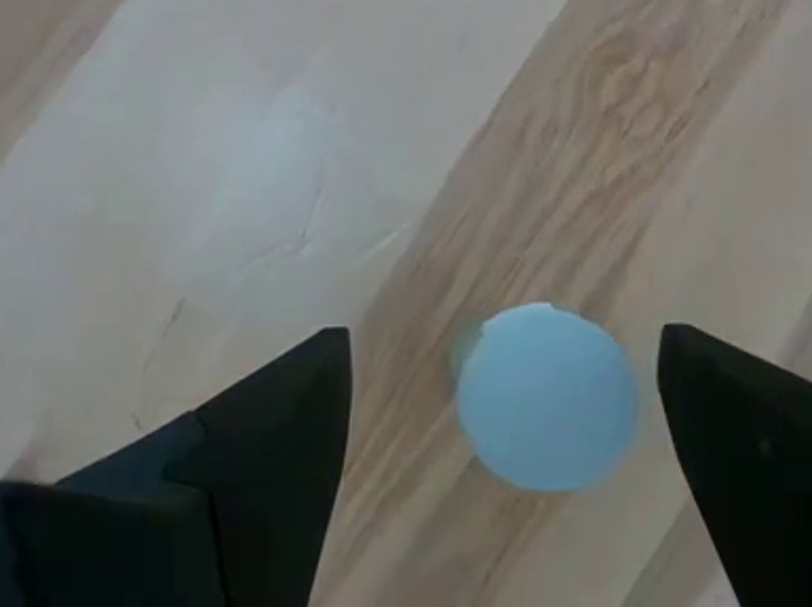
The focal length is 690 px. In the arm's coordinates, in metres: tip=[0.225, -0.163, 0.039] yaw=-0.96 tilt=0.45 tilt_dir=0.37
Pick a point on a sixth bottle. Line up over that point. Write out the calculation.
Sixth bottle: at (549, 395)
Spot straight below the gripper: (513, 358)
Offset right in the image ≈ 0.005 m
Offset up in the image ≈ -0.005 m
Image right, in the arm's axes = (cos(yaw), sin(yaw)) = (cos(-0.96), sin(-0.96)) = (0.574, -0.819)
Image up, in the arm's axes = (-sin(yaw), cos(yaw)) = (0.819, 0.574)
Move = offset right × image right + offset up × image up = 0.005 × (0.574, -0.819) + (-0.005) × (0.819, 0.574) = (-0.001, -0.007) m
Goal = tip + move = (0.225, -0.163) + (-0.001, -0.007) = (0.224, -0.170) m
Length of the move = √((-0.001)² + (-0.007)²) = 0.007 m
Lined up already (within 0.02 m)? 0.007 < 0.02, so yes
